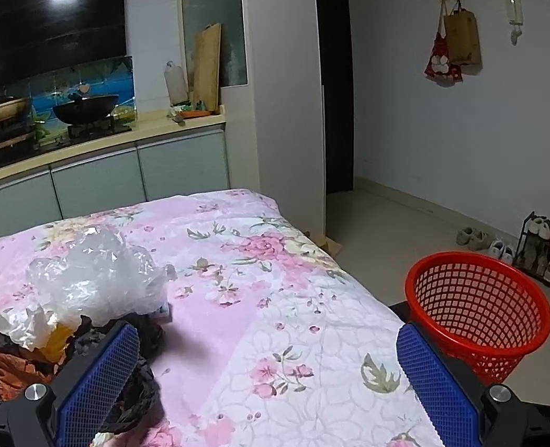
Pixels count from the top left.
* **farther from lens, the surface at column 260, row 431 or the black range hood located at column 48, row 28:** black range hood located at column 48, row 28
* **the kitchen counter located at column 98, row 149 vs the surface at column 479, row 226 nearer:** kitchen counter located at column 98, row 149
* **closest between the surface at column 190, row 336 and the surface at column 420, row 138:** surface at column 190, row 336
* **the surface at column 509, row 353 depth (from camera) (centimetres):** 24.2
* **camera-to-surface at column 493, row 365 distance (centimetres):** 25.7
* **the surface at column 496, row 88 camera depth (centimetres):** 144.4
